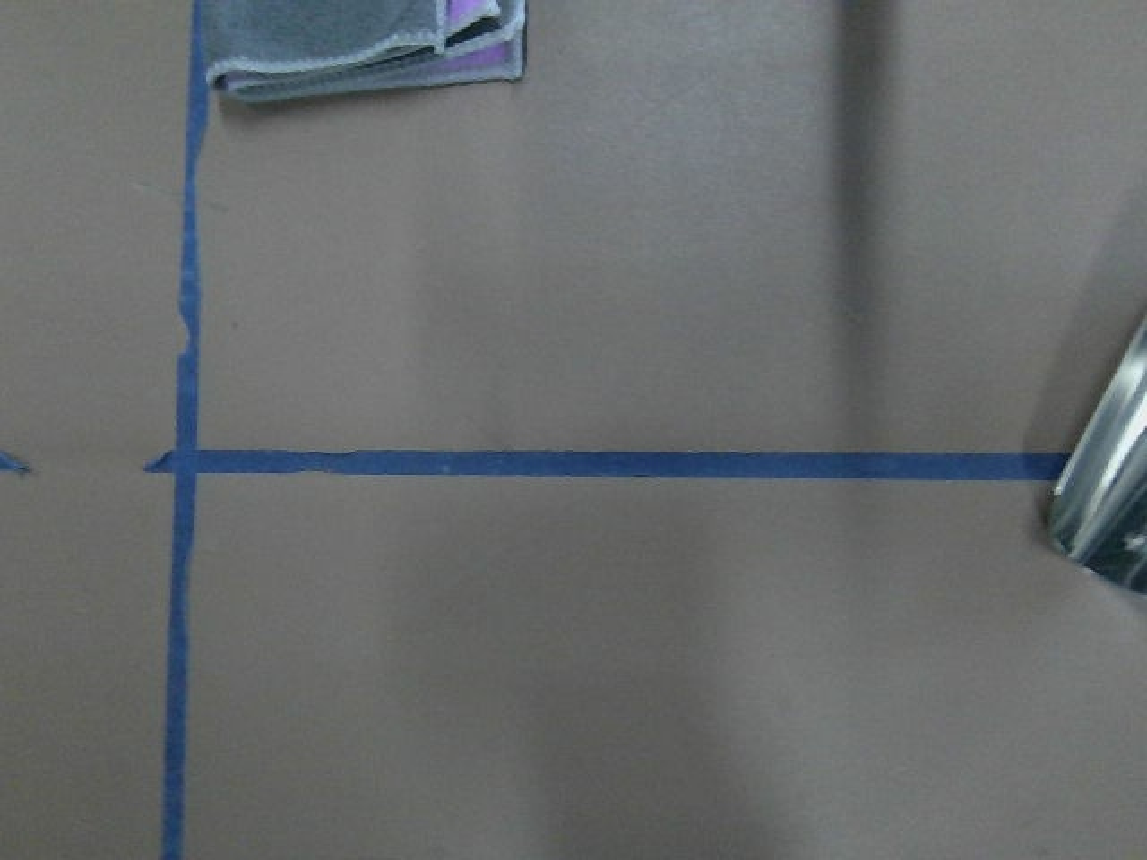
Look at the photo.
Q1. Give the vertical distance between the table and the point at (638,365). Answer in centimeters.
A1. Relative to the table, the height of the point at (638,365) is 0.0 centimetres.

